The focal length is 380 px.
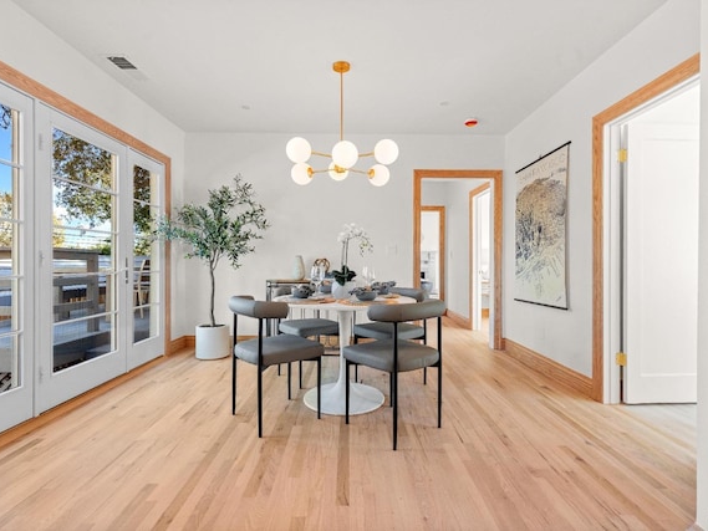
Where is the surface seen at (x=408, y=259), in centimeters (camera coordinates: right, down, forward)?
(69, -8, 477)

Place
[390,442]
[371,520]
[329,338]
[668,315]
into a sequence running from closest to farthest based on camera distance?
[371,520]
[390,442]
[668,315]
[329,338]

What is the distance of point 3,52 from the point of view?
7.43 ft

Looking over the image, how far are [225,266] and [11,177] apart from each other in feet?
7.95

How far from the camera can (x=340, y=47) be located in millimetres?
2754

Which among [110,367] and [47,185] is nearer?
[47,185]

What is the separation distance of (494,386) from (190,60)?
365 cm

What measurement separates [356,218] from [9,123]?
3.24 m

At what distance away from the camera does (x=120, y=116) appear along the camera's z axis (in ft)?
11.2

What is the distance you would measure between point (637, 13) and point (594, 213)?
1.32 m

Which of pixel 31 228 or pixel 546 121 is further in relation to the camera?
pixel 546 121

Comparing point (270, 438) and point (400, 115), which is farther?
point (400, 115)

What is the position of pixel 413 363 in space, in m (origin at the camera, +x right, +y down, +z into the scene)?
(0.36, 0.59, 2.27)

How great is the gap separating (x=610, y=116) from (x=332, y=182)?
291cm

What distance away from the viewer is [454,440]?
7.46 ft

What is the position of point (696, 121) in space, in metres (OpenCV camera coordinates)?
(2.50, -1.05, 2.77)

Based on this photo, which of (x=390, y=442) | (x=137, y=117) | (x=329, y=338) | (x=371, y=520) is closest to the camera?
(x=371, y=520)

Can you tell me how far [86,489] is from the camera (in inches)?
70.6

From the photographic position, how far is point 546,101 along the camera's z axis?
12.1 feet

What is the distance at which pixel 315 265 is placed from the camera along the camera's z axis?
456 cm

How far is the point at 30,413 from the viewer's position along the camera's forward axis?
2472 millimetres

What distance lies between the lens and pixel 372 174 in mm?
3230

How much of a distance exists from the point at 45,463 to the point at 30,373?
0.73m
